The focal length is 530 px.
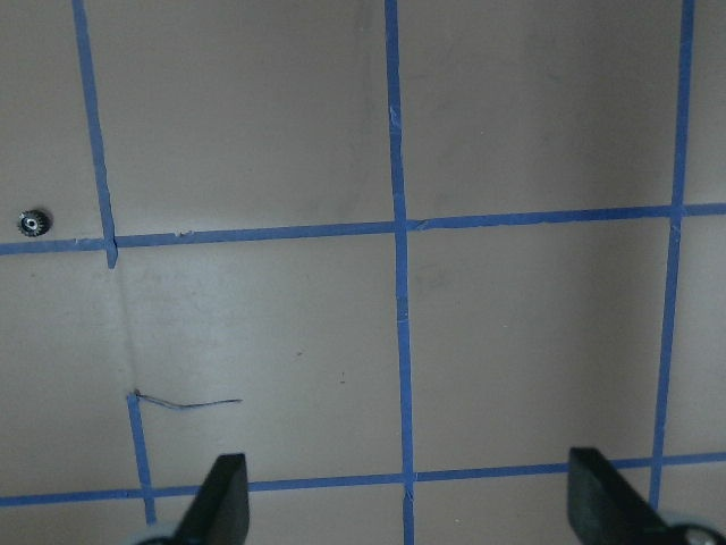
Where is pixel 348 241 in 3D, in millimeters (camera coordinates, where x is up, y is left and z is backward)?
(28, 13, -455)

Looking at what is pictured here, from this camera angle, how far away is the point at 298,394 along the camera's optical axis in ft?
1.596

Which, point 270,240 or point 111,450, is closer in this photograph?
point 270,240

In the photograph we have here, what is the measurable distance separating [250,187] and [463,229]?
18.5cm

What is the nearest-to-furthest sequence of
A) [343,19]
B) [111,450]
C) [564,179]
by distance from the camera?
[343,19] → [564,179] → [111,450]

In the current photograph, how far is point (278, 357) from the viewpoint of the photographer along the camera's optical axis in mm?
477

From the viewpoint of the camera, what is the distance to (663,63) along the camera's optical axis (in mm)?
427

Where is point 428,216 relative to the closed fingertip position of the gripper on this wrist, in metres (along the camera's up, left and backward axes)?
(0.107, -0.043, -0.291)

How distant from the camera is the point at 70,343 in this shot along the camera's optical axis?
1.535 feet

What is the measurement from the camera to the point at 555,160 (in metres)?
0.444

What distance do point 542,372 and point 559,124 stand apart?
0.222m

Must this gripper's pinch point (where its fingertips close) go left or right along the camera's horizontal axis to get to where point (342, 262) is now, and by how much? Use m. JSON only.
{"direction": "left", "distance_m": 0.032}

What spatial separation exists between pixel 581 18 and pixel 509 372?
1.001 ft

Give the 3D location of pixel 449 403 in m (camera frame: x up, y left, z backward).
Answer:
(-0.121, -0.080, -0.492)

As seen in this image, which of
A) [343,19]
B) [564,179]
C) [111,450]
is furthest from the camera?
[111,450]

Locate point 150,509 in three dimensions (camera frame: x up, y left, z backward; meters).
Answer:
(-0.225, 0.205, -0.504)

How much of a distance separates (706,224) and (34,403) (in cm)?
62.2

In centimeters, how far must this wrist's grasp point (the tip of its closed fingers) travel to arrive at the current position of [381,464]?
36.7

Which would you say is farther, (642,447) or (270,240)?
(642,447)

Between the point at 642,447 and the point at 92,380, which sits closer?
the point at 92,380

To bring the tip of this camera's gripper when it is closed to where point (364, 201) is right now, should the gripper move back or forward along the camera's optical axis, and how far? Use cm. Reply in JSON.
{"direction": "forward", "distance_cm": 28.7}

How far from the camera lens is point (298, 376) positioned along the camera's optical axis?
0.482 metres

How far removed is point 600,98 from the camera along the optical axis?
43.3 cm

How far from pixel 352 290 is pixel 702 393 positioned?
0.347 m

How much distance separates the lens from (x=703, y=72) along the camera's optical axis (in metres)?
0.430

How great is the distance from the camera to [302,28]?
0.415 meters

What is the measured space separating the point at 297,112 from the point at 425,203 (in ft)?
0.426
